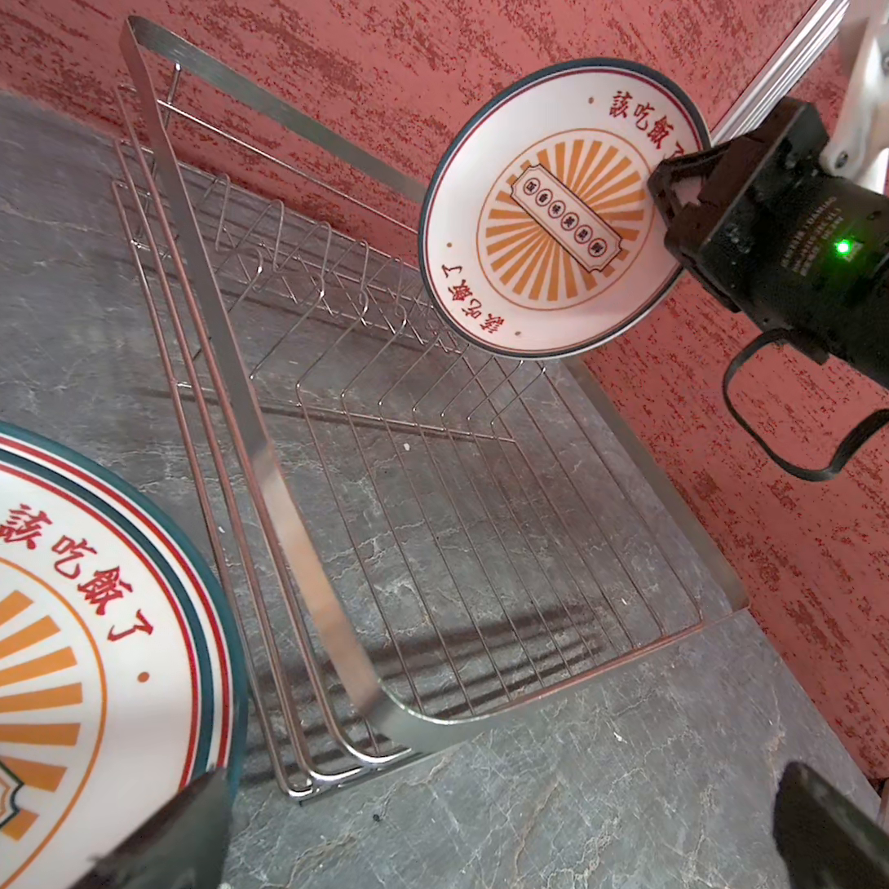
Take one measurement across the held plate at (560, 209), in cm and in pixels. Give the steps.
Real size ~ 17.3 cm
Edge pixels: (527, 357), (589, 59)
Size in the image = sqrt((589 - 527)**2 + (357 - 59)**2) = 304 px
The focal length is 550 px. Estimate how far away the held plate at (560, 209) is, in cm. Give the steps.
Distance = focal length * real size / size in the image = 550 * 17.3 / 304 = 31.3 cm
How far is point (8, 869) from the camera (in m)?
0.15
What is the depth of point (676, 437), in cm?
83.3
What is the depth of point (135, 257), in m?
0.35
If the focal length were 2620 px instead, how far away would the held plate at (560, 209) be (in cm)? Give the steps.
Distance = focal length * real size / size in the image = 2620 * 17.3 / 304 = 149.1 cm
